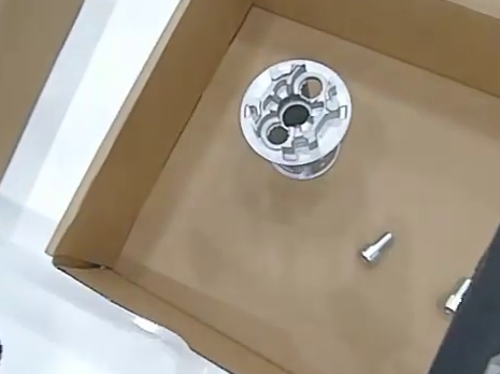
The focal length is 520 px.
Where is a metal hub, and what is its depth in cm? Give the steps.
Position in the image: (293, 114)
Edges: (273, 166), (316, 62)
Apparent size = √((316 − 273)² + (166 − 62)²) = 113 px
Physical size ≈ 6.0 cm
Distance from the camera = focal length × physical size ÷ apparent size = 520 × 6.0 ÷ 113 = 27.6 cm
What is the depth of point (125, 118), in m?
0.283
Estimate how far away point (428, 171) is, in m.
0.309
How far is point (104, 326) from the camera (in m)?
0.337
